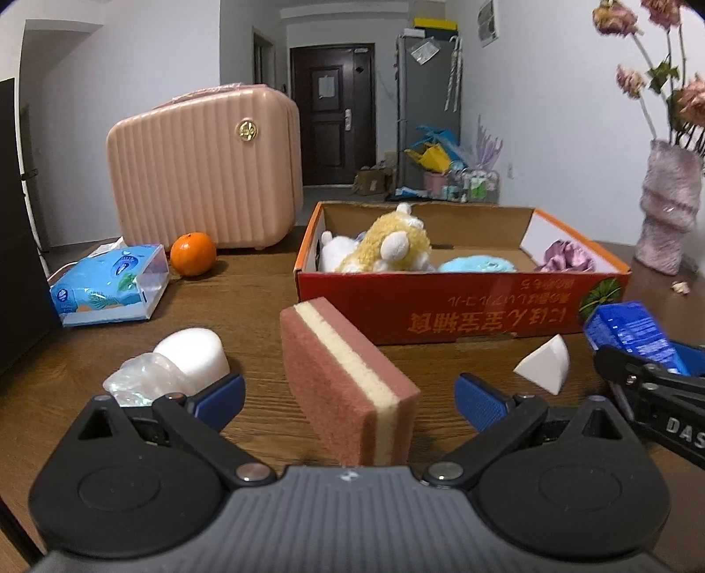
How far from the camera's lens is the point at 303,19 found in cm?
331.3

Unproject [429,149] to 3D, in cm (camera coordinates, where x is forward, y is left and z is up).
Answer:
(238.2, -62.1, 115.3)

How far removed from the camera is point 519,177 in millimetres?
1516

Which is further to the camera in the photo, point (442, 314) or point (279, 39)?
point (279, 39)

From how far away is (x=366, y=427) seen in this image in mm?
133

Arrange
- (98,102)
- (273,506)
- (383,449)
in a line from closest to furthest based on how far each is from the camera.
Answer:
(273,506) < (383,449) < (98,102)

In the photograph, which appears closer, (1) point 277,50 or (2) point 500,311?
(2) point 500,311

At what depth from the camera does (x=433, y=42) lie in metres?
2.19

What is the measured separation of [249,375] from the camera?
0.25 metres

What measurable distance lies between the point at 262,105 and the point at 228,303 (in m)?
0.25

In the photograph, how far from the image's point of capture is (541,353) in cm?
21.6

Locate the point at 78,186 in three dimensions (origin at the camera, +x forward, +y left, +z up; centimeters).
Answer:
(243.7, 287.7, 114.5)

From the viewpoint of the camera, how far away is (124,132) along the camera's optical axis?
14.25 inches

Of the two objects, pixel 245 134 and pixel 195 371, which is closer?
pixel 195 371

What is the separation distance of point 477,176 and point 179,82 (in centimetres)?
241.7

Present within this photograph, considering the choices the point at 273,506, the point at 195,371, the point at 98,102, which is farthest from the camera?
the point at 98,102

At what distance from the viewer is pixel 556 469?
5.2cm

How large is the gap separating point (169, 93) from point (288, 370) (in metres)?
2.94

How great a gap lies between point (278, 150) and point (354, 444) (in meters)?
0.38

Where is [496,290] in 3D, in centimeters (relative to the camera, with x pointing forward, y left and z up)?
(24.6, -11.7, 0.4)

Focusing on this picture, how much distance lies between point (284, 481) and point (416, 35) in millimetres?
3173

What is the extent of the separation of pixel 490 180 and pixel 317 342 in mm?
1971

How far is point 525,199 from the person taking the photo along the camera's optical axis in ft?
4.80
